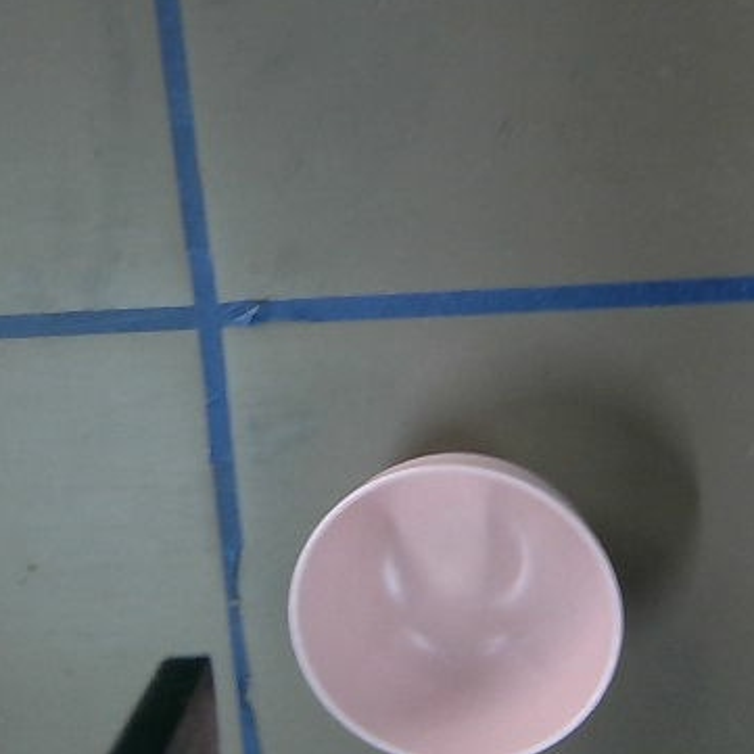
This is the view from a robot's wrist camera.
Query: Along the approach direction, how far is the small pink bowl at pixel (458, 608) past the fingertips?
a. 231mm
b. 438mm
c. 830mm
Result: a.
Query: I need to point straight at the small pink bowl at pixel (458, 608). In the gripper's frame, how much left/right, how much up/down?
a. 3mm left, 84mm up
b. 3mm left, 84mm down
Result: b.
